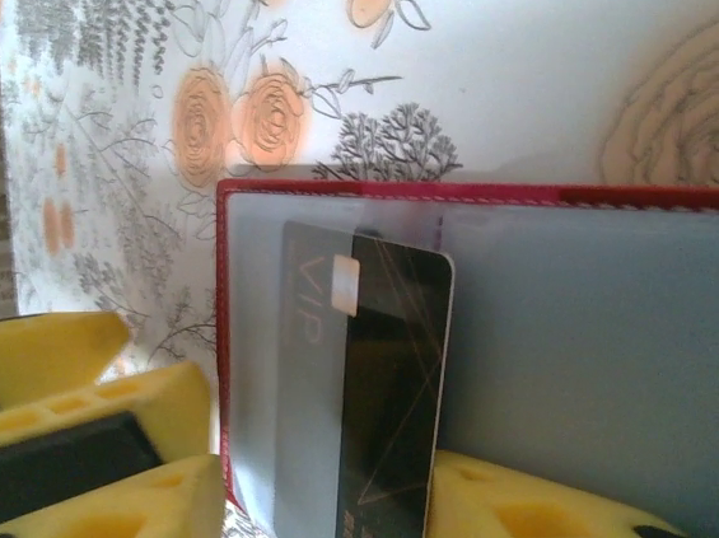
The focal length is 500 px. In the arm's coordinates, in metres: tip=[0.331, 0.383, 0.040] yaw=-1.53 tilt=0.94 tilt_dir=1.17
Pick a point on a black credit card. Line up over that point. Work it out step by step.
Black credit card: at (395, 401)
Spot straight below the gripper: (373, 455)
Offset right in the image ≈ 0.007 m
Offset up in the image ≈ 0.014 m
Image right, in the arm's axes = (cos(yaw), sin(yaw)) = (cos(-1.53), sin(-1.53)) = (0.041, -0.999)
Image up, in the arm's axes = (-sin(yaw), cos(yaw)) = (0.999, 0.041)
Move = offset right × image right + offset up × image up = 0.007 × (0.041, -0.999) + 0.014 × (0.999, 0.041) = (0.014, -0.006) m
Goal = tip + move = (0.331, 0.383) + (0.014, -0.006) = (0.345, 0.377) m
Distance to move = √(0.014² + (-0.006)²) = 0.015 m
Lined up to begin with (within 0.02 m)? 0.015 < 0.02, so yes
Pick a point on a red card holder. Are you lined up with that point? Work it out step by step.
Red card holder: at (223, 363)
Spot straight below the gripper: (373, 455)
Offset right in the image ≈ -0.076 m
Offset up in the image ≈ 0.005 m
Image right, in the arm's axes = (cos(yaw), sin(yaw)) = (cos(-1.53), sin(-1.53)) = (0.041, -0.999)
Image up, in the arm's axes = (-sin(yaw), cos(yaw)) = (0.999, 0.041)
Move = offset right × image right + offset up × image up = -0.076 × (0.041, -0.999) + 0.005 × (0.999, 0.041) = (0.002, 0.076) m
Goal = tip + move = (0.331, 0.383) + (0.002, 0.076) = (0.333, 0.459) m
Distance to move = √(0.002² + 0.076²) = 0.076 m
Lined up (within 0.02 m)? 0.076 ≥ 0.02, so no
